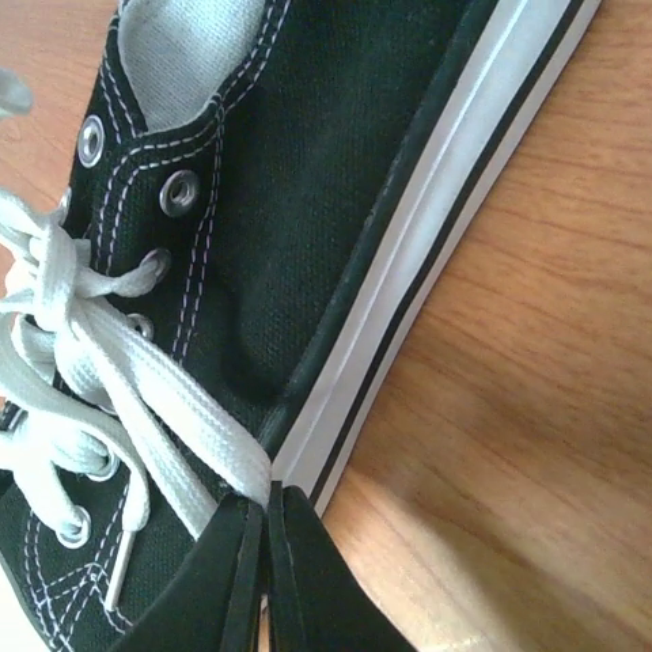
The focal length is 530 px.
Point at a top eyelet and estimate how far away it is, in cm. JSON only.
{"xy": [90, 141], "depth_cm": 10.6}
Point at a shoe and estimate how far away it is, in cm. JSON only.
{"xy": [290, 159], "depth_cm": 10.0}
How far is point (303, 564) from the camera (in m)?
0.066
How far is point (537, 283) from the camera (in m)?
0.095
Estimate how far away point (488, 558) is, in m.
0.094
